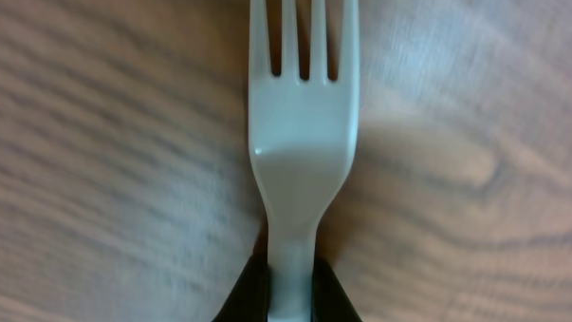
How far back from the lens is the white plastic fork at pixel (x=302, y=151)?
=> 7.7 cm
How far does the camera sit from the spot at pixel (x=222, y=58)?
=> 7.1 cm
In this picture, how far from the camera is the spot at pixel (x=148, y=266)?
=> 9.9 cm
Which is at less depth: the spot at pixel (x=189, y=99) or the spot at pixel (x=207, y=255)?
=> The spot at pixel (x=189, y=99)
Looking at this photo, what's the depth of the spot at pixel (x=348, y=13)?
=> 6.5 cm
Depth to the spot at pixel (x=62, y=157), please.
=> 8.4 cm
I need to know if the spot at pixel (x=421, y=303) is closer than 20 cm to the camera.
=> Yes
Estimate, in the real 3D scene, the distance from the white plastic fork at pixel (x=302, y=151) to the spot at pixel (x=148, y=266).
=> 6.4 cm
